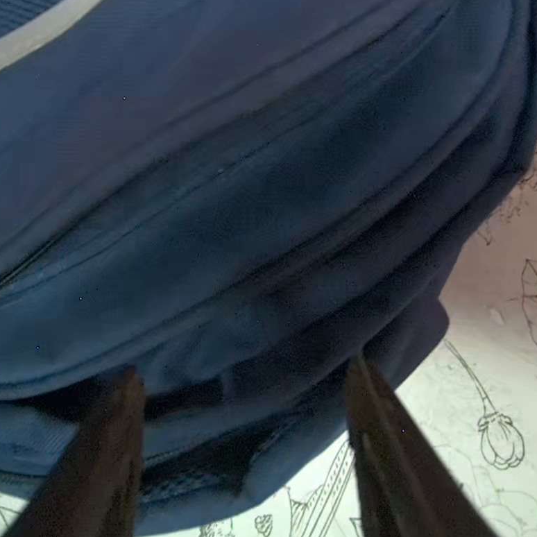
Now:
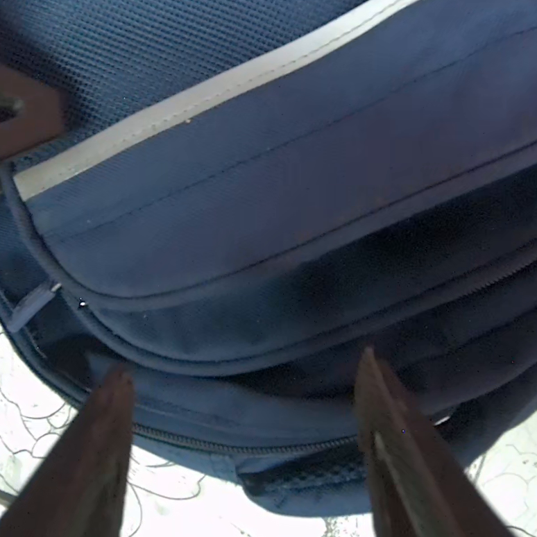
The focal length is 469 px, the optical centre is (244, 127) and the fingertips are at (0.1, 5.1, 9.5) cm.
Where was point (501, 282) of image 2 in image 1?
[313, 269]
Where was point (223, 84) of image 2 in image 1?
out of view
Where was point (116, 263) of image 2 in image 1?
out of view
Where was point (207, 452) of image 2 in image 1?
[17, 483]
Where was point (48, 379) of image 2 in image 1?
out of view
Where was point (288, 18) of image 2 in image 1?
out of view
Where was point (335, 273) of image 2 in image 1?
[125, 276]
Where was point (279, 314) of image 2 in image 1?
[72, 327]
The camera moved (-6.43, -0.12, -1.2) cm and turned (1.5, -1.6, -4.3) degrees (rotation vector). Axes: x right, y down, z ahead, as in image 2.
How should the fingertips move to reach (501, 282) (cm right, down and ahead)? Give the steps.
Same point in image 1: (313, 269)
Lens distortion: small
With the camera's turn undone = (313, 269) rotated by (-1.5, 1.6, 4.3) degrees = (316, 288)
Parallax in x = 316 − 501 = -185 px
Pixels from centre = 316 − 244 = 72 px
Depth = (focal length × move right − pixels from centre × move ahead) / parallax = (469 × (-6.43) − 72 × (-1.2)) / (-185) = (-3015.67 − (-86.4)) / (-185) = -2929.27 / (-185) = 15.8 cm
Right of the camera ≈ 8.7 cm
Down from the camera ≈ 4.9 cm
From the fingertips = (right, down, depth) − fingertips = (8.7, 4.9, 15.8) − (0.1, 5.1, 9.5) = (8.6, -0.2, 6.3) cm
Is that point where the fingertips would close? no
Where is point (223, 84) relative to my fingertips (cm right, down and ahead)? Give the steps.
Same point in image 1: out of view, so can't triangulate
Depth ≈ 15.9 cm
Right of the camera = (x − centre x) × depth / focal length = (223 − 244) × 15.9 / 469 = -0.7 cm
Down from the camera = (y − centre y) × depth / focal length = (84 − 127) × 15.9 / 469 = -1.5 cm
From the fingertips = (right, down, depth) − fingertips = (-0.7, -1.5, 15.9) − (0.1, 5.1, 9.5) = (-0.8, -6.6, 6.4) cm
Is that point where the fingertips would close? no
